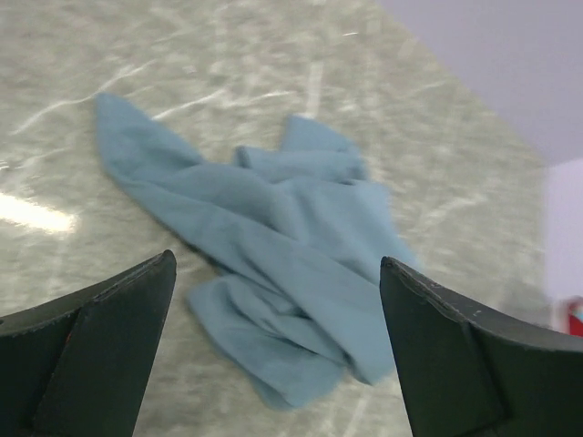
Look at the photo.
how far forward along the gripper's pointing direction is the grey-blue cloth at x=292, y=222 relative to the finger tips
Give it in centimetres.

Something like 11.3 cm.

